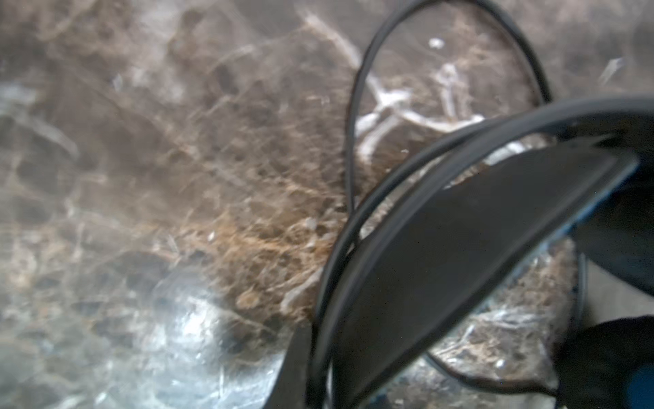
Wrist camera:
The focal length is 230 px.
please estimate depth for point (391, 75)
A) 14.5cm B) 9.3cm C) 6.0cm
B

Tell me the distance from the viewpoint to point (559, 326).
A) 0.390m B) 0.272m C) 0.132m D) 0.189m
C

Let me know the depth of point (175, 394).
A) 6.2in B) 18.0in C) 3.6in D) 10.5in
C

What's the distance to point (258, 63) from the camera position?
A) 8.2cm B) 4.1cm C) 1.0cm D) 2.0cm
A

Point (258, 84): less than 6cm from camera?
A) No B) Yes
A

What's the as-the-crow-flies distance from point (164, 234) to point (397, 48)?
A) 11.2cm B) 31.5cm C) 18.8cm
A

